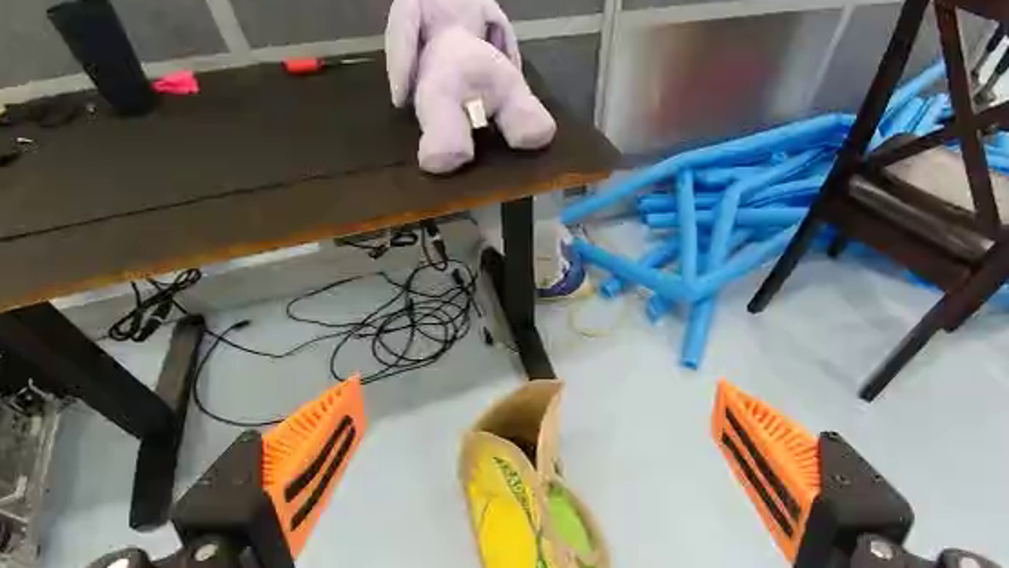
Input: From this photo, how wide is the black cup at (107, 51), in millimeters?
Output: 82 mm
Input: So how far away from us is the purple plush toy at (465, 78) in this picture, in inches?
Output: 22.3 in
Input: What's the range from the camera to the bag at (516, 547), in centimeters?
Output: 72.3 cm
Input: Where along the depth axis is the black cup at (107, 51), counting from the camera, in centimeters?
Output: 66.1 cm
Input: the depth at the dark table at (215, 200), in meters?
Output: 0.571 m
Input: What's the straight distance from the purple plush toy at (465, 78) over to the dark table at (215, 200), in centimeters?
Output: 36.8 cm
